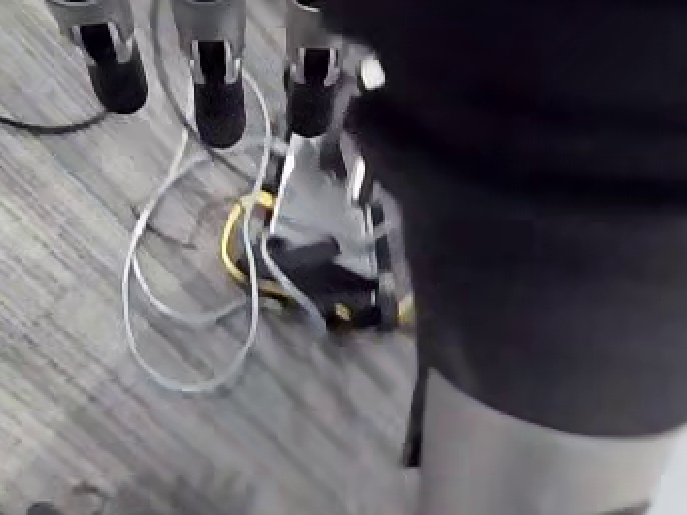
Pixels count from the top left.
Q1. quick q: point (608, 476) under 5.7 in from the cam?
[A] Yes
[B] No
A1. A

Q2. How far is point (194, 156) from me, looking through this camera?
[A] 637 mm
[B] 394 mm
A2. A

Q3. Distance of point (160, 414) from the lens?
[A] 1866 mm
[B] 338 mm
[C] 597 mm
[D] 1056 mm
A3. C

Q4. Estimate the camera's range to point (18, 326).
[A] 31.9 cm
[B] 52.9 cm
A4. B

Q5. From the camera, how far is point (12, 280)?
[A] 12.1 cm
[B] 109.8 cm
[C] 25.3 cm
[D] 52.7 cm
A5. D

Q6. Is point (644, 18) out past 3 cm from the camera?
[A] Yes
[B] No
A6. A

